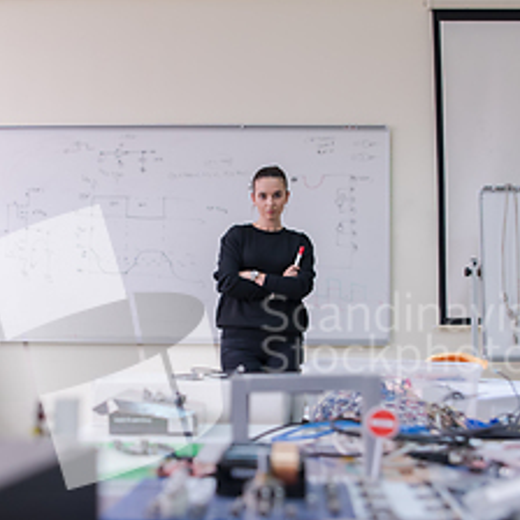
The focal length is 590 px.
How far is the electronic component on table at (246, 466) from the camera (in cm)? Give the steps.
Opposite edges: (216, 468), (305, 470)
Physical size ≈ 12.1 cm
Apparent size = √((305 − 216)² + (470 − 468)²) = 89 px
Depth = focal length × physical size ÷ apparent size = 590 × 12.1 ÷ 89 = 80.2 cm
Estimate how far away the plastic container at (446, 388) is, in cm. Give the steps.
Opposite edges: (400, 375), (477, 390)
Physical size ≈ 20.1 cm
Apparent size = √((477 − 400)² + (390 − 375)²) = 78 px
Depth = focal length × physical size ÷ apparent size = 590 × 20.1 ÷ 78 = 152.0 cm
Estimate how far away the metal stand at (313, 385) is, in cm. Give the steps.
Opposite edges: (231, 439), (380, 440)
Physical size ≈ 25.0 cm
Apparent size = √((380 − 231)² + (440 − 439)²) = 149 px
Depth = focal length × physical size ÷ apparent size = 590 × 25.0 ÷ 149 = 99.0 cm
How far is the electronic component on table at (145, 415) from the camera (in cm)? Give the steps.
Opposite edges: (94, 411), (195, 412)
Physical size ≈ 20.8 cm
Apparent size = √((195 − 94)² + (412 − 411)²) = 101 px
Depth = focal length × physical size ÷ apparent size = 590 × 20.8 ÷ 101 = 121.5 cm
